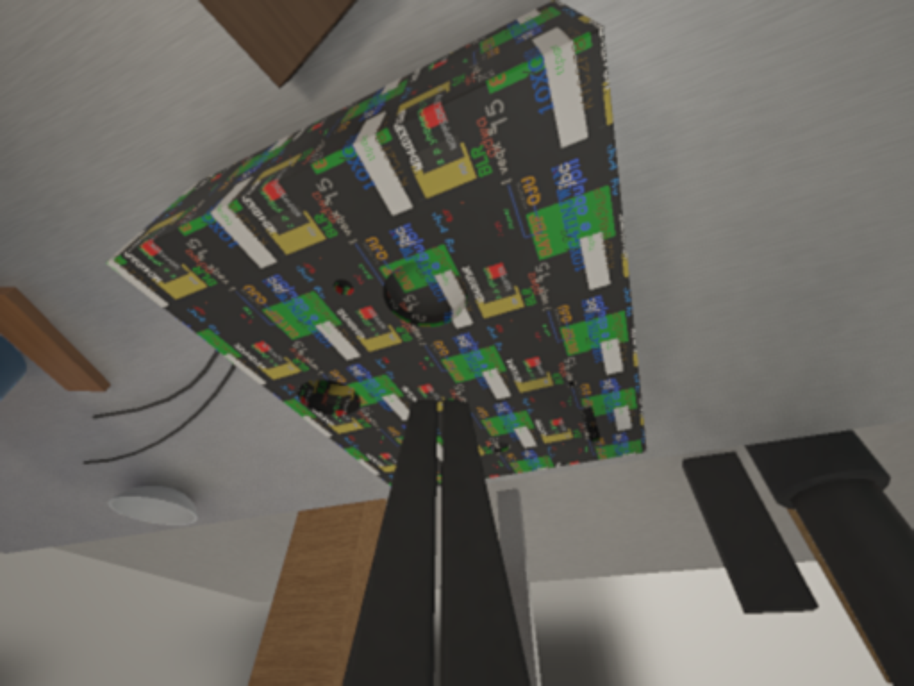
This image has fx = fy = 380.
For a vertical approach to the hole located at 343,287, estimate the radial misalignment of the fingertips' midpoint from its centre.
1.5 inches.

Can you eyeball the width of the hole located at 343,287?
0.3 inches.

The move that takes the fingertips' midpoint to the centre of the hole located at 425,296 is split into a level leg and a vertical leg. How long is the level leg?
0.3 inches.

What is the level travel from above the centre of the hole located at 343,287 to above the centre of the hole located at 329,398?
2.8 inches.

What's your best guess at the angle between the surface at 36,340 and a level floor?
1 degree.

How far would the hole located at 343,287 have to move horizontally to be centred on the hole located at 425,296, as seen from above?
1.1 inches.

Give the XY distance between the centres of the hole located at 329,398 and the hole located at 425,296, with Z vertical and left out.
3.2 inches.

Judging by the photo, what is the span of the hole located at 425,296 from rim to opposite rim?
1.2 inches.

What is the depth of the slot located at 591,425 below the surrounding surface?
0.4 inches.

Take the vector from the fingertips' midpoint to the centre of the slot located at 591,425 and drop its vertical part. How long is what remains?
4.4 inches.

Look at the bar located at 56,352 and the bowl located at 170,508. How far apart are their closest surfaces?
6.5 inches.

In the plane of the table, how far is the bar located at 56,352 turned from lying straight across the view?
87 degrees.

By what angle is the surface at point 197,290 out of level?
0 degrees.

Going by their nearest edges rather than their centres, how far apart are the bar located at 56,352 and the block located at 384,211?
5.7 inches.

